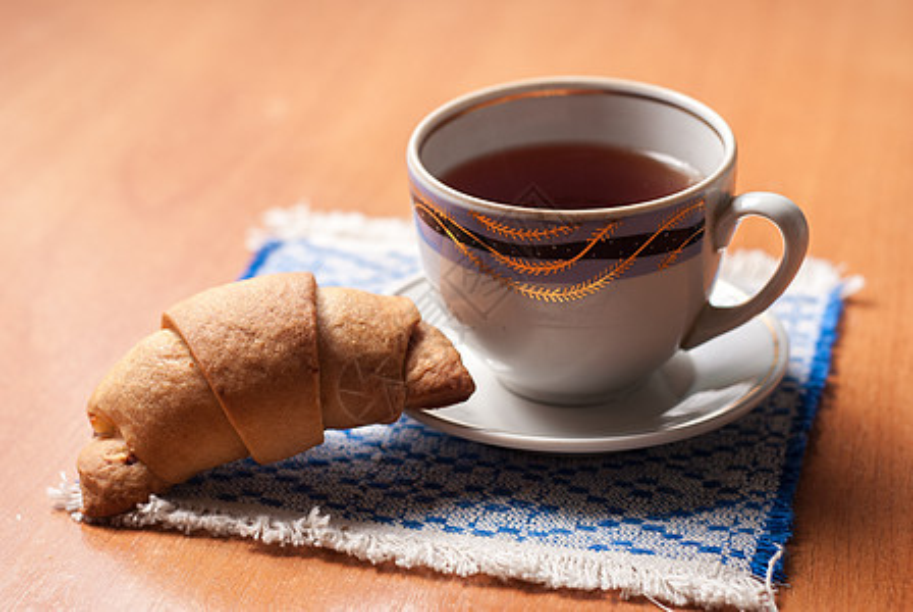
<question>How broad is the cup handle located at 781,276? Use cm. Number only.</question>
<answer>2.5</answer>
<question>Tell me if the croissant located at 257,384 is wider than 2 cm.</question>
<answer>yes</answer>
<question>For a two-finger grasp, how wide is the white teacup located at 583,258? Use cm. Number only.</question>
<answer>8.7</answer>
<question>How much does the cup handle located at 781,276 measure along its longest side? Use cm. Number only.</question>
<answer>4.8</answer>
